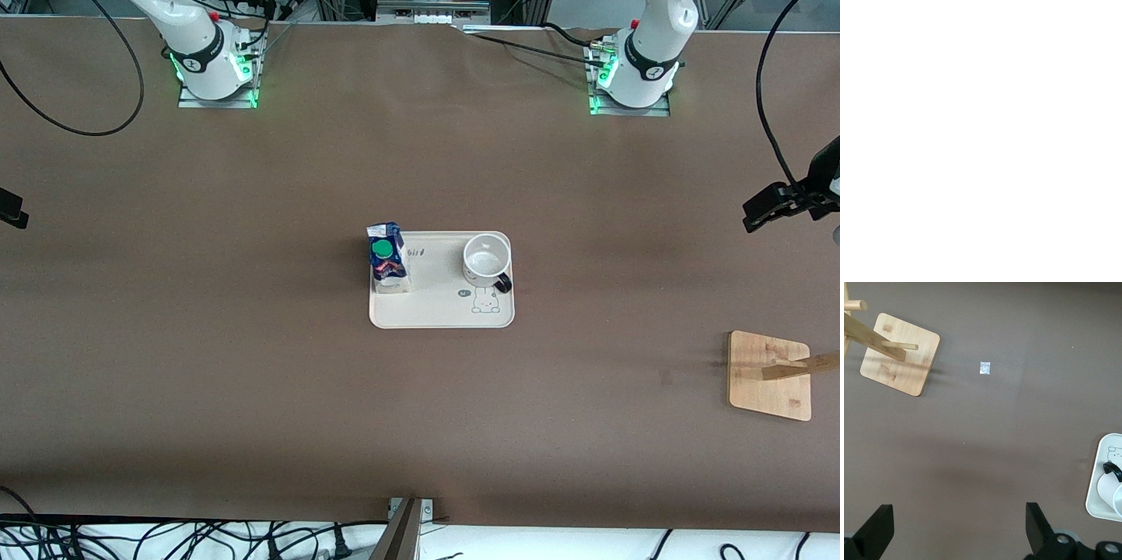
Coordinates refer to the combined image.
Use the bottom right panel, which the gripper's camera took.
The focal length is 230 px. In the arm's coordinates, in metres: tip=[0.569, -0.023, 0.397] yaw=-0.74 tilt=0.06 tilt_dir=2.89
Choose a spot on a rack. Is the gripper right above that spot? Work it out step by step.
Rack: at (898, 355)
Going straight down, the gripper lands at: (979, 430)
Gap right in the image ~ -0.179 m
Gap up in the image ~ 0.182 m
Image right, in the arm's axes = (cos(yaw), sin(yaw)) = (cos(-0.74), sin(-0.74)) = (0.738, -0.674)
Image up, in the arm's axes = (-sin(yaw), cos(yaw)) = (0.674, 0.738)
Move = gap right * image right + gap up * image up = -0.179 * (0.738, -0.674) + 0.182 * (0.674, 0.738) = (-0.009, 0.255) m
Target = tip + move = (0.569, -0.023) + (-0.009, 0.255) = (0.560, 0.232) m
Distance to move = sqrt((-0.009)**2 + 0.255**2) = 0.255 m
Lined up (within 0.02 m)? 0.255 >= 0.02, so no
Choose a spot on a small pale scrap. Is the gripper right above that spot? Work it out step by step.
Small pale scrap: at (985, 368)
Going straight down, the gripper lands at: (979, 430)
Gap right in the image ~ 0.017 m
Gap up in the image ~ 0.151 m
Image right, in the arm's axes = (cos(yaw), sin(yaw)) = (cos(-0.74), sin(-0.74)) = (0.738, -0.674)
Image up, in the arm's axes = (-sin(yaw), cos(yaw)) = (0.674, 0.738)
Move = gap right * image right + gap up * image up = 0.017 * (0.738, -0.674) + 0.151 * (0.674, 0.738) = (0.114, 0.100) m
Target = tip + move = (0.569, -0.023) + (0.114, 0.100) = (0.683, 0.077) m
Distance to move = sqrt(0.114**2 + 0.100**2) = 0.152 m
Lined up (within 0.02 m)? 0.152 >= 0.02, so no
